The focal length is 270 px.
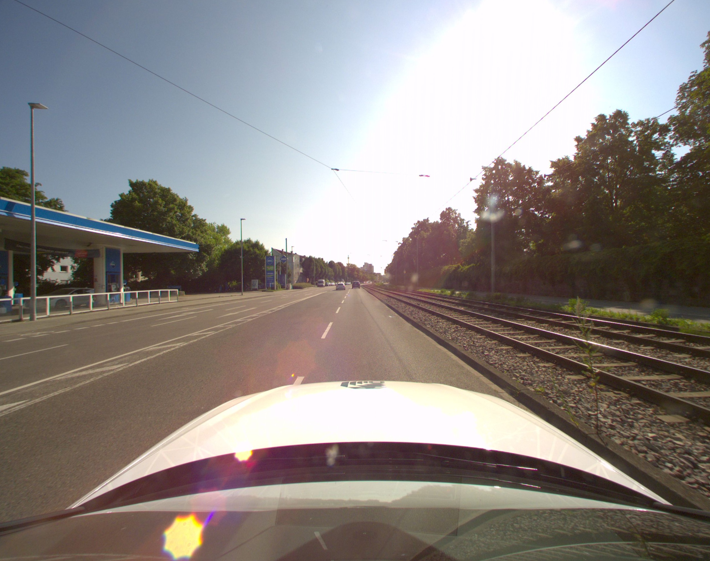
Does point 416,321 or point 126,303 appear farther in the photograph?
point 126,303

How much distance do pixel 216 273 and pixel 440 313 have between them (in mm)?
57108

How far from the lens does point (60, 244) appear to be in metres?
20.8

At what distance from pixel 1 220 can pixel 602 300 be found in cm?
3092

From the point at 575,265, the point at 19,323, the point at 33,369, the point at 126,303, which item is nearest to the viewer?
the point at 33,369

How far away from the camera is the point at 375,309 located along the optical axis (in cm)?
1451

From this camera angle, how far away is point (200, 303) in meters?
22.8

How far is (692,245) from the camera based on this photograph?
11.1 metres

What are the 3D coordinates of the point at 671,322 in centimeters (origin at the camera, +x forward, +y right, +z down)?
(782, 938, 123)

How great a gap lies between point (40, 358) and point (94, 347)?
1.02m

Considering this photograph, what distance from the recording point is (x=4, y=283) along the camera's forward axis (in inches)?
600

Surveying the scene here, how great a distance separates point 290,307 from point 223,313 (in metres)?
3.67

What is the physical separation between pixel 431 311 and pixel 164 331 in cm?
1086

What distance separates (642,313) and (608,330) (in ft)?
15.6

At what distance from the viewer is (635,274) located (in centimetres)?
1343

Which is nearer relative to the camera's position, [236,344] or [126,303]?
[236,344]

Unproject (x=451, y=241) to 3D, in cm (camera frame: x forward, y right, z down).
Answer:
(5537, 2004, -788)

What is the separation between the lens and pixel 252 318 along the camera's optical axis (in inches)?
470

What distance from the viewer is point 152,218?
3519 cm

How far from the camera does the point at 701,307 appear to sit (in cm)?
1056

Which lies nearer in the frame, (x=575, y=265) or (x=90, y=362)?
(x=90, y=362)

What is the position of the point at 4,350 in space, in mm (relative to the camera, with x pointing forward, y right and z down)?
(7224, -9241, 1821)

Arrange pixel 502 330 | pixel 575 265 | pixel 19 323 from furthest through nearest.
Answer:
pixel 575 265 → pixel 19 323 → pixel 502 330
